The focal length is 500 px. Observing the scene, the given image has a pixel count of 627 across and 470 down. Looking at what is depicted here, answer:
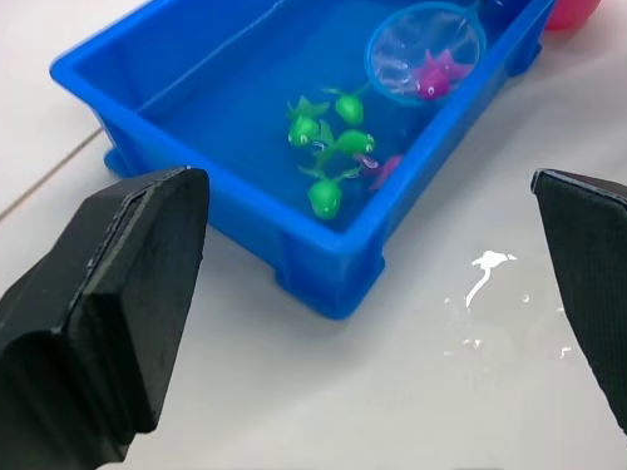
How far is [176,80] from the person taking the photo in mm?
307

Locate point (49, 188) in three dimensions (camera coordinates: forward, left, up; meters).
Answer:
(0.300, 0.157, 0.028)

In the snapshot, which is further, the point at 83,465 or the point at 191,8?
the point at 191,8

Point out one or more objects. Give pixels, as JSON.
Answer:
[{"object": "blue tub", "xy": [168, 41]}]

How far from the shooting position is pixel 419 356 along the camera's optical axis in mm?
246

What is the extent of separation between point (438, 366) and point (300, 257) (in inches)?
3.46

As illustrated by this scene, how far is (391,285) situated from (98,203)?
0.210 meters

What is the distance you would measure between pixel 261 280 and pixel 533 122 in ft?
0.695

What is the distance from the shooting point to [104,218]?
69 millimetres

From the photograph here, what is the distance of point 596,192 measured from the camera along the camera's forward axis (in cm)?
7.6

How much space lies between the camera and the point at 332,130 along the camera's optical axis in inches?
11.76

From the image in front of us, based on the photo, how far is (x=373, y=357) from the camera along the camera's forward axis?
247mm

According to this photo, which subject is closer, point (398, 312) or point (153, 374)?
point (153, 374)

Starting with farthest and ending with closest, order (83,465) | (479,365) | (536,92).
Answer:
(536,92) > (479,365) > (83,465)

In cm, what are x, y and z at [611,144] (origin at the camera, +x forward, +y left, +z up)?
(31.5, -20.0, 6.0)

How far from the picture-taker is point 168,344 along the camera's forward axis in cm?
7.5

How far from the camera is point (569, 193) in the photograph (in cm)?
8.4

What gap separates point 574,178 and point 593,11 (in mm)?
389
